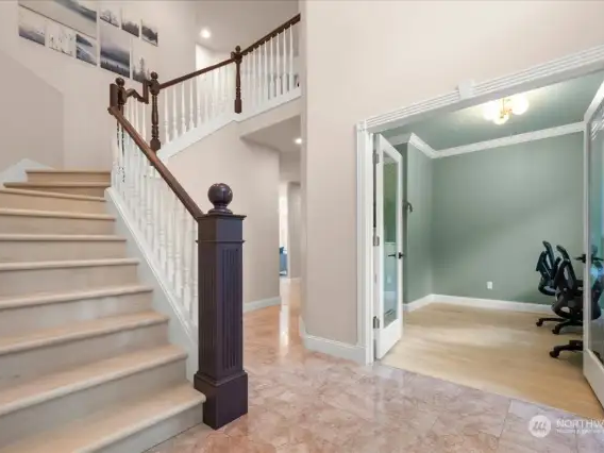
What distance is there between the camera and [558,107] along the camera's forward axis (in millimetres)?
4018

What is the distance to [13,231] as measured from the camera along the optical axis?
7.25 ft

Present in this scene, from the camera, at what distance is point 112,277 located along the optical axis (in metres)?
2.30

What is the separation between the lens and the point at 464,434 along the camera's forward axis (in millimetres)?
1788

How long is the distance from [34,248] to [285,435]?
6.25 feet

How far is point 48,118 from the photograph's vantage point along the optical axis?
151 inches

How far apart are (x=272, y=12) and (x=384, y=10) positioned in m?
3.68

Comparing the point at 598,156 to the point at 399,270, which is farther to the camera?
the point at 399,270

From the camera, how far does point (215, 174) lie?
4.55 meters

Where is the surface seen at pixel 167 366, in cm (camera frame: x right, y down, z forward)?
(-78, 81, 194)

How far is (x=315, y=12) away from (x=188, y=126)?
2272mm

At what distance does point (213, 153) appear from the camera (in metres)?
4.52

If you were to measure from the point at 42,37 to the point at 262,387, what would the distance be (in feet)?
14.6

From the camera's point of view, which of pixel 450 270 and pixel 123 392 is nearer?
pixel 123 392

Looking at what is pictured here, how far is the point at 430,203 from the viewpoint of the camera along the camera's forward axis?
589cm

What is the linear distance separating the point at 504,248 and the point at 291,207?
212 inches

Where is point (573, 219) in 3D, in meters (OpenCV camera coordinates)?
(3.70, -0.09, 4.61)

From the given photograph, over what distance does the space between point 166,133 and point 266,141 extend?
4.94 ft

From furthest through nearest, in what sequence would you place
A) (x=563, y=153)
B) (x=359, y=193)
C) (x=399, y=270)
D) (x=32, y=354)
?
(x=563, y=153) > (x=399, y=270) > (x=359, y=193) > (x=32, y=354)

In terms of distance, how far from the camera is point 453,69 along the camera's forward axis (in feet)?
7.66

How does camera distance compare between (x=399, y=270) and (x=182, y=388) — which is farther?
(x=399, y=270)

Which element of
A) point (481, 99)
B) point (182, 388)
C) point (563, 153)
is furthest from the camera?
point (563, 153)

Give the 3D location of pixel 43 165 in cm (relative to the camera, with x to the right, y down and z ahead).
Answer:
(-296, -70, 382)
